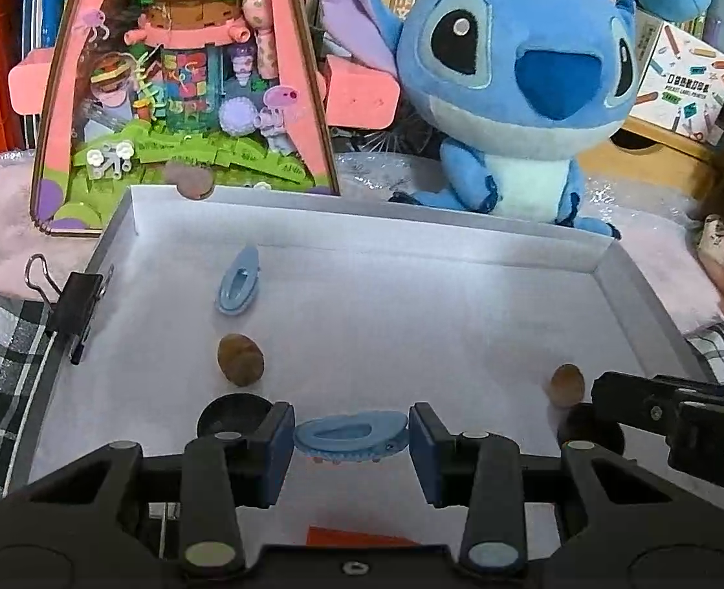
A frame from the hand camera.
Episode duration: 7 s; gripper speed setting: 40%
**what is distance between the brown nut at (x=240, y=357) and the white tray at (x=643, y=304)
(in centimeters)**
23.1

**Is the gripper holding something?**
Yes, a blue clip-like object.

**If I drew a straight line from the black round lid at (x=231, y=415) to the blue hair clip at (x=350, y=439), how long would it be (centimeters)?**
5.6

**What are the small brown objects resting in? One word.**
Tray

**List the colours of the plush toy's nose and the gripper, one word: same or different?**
Different

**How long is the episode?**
The episode lasts 7 s.

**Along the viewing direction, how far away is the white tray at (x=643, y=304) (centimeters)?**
25.7

